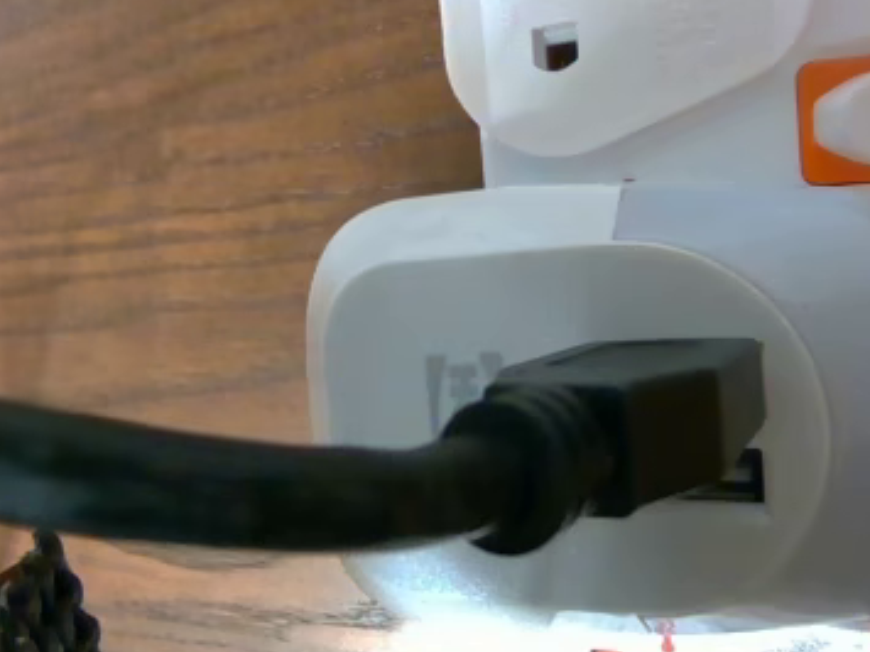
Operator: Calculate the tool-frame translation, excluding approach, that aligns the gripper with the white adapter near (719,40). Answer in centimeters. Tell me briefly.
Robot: Shift 3.3 cm to the right and 6.0 cm up.
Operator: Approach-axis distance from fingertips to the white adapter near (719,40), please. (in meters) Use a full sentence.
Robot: Only counting the approach direction, the white adapter near (719,40) is forward of the fingertip plane by 0.030 m.
